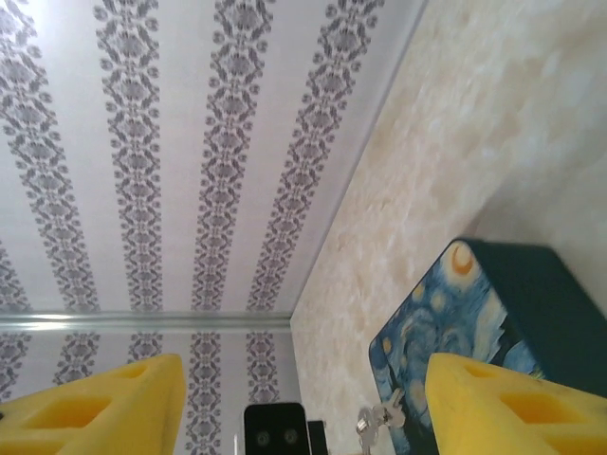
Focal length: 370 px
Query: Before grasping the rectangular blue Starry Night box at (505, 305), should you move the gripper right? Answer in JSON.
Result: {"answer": true}
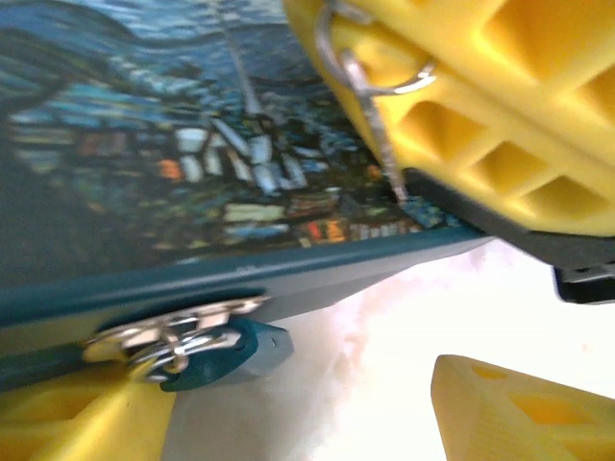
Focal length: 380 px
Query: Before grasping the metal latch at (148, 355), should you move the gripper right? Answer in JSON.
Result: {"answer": false}
